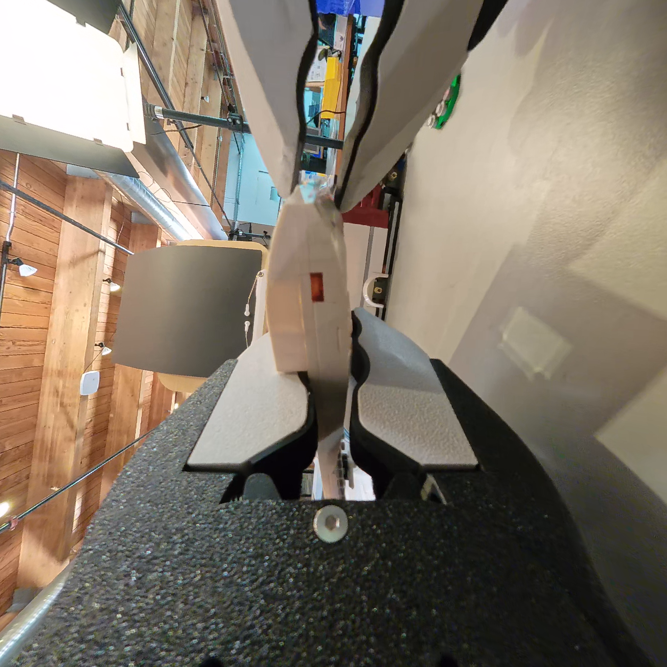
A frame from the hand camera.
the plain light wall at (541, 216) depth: 0.106 metres
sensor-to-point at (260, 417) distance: 0.074 metres
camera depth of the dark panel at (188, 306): 0.625 metres
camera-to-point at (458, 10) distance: 0.071 metres
